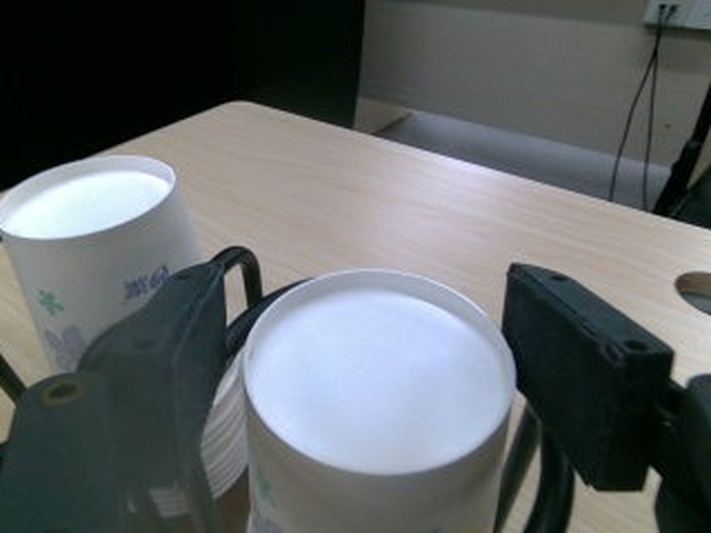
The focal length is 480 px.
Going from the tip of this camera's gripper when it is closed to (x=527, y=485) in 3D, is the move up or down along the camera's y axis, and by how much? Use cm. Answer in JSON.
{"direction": "down", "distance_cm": 9.4}

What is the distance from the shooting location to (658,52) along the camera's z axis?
4.073 feet

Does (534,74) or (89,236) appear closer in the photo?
(89,236)

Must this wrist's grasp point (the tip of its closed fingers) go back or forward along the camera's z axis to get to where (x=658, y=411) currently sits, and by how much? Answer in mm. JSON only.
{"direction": "back", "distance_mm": 46}

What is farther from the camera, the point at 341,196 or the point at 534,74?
the point at 534,74

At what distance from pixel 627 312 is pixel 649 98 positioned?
1.24m

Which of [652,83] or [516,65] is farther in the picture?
[516,65]

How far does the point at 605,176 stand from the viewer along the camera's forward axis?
1.47 m

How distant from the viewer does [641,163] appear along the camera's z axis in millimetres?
1397

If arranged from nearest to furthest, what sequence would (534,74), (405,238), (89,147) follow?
(405,238) → (89,147) → (534,74)

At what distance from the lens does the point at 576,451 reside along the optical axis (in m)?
0.08

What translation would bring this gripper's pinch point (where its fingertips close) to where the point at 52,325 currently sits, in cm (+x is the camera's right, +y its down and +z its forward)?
(-9.1, 1.1, 2.5)

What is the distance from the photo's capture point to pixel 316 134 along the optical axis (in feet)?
1.77

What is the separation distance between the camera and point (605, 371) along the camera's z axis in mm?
69

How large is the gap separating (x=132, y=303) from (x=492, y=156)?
167.3 cm

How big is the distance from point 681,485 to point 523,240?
330 millimetres

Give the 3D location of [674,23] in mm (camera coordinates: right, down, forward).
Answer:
(745, -571, 1180)

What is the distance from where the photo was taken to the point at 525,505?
8.56 inches

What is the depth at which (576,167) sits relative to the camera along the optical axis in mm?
1511

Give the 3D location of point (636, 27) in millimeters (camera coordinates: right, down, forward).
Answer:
(692, -591, 1236)

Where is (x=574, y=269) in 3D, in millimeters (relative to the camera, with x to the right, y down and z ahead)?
(153, 2, 351)

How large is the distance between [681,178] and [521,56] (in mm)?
709

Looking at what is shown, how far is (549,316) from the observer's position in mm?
83

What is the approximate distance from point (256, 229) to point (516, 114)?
1.34 meters

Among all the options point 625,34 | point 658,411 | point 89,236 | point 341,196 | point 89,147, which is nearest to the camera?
point 658,411

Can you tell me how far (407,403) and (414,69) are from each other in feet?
5.58

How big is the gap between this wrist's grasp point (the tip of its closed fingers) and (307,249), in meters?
0.26
